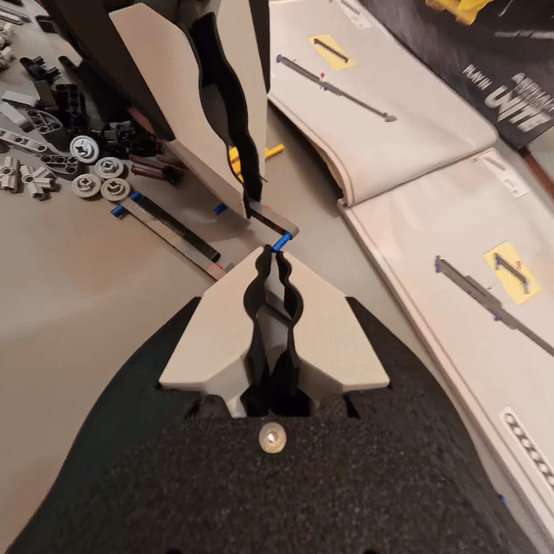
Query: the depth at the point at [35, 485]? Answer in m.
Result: About 0.118 meters.
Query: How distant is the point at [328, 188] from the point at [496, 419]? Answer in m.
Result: About 0.207 meters.
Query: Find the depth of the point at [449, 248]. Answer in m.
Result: About 0.195 meters.
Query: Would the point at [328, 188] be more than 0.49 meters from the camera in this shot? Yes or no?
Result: No.
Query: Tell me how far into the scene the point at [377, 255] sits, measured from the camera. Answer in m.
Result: About 0.183 meters.
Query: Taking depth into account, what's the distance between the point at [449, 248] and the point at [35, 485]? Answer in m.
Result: About 0.307 meters.
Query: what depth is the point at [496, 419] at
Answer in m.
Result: About 0.159 meters.
